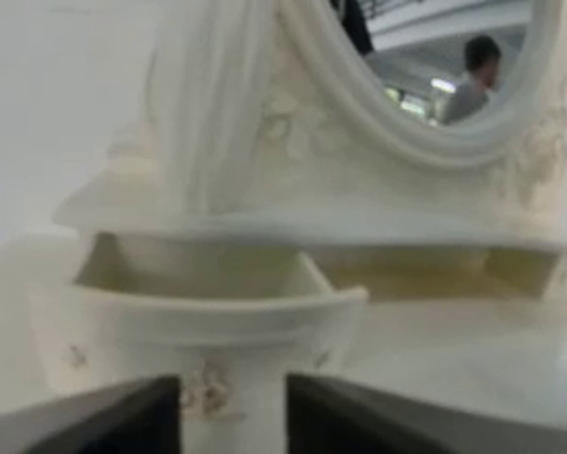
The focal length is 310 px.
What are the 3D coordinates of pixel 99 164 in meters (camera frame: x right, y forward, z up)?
(-0.184, 0.277, 0.065)

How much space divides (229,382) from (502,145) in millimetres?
454

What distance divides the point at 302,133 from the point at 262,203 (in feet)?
0.335

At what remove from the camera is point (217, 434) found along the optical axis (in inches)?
5.57

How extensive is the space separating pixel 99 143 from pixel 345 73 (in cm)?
25.4

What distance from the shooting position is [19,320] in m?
0.169

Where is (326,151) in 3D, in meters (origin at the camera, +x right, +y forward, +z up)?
(0.046, 0.323, 0.079)

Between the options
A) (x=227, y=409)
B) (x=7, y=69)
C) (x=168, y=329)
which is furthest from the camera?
(x=7, y=69)

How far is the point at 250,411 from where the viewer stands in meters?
0.149

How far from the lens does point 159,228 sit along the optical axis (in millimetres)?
169

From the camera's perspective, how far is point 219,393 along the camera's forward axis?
13.7 cm

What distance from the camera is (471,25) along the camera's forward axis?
2.901 metres

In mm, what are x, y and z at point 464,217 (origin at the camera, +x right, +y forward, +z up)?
(221, 362, 11)

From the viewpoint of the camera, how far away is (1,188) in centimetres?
25.1

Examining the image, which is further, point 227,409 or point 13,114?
point 13,114

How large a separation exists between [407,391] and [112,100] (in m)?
0.356

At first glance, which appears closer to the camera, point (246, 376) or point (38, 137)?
point (246, 376)

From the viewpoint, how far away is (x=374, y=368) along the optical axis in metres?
0.220

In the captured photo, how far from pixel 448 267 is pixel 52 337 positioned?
457 mm

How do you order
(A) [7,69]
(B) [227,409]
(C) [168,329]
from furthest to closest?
(A) [7,69] → (B) [227,409] → (C) [168,329]

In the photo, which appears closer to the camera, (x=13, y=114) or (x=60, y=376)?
(x=60, y=376)

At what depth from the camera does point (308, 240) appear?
208 millimetres

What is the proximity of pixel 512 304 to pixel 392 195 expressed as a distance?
0.218m
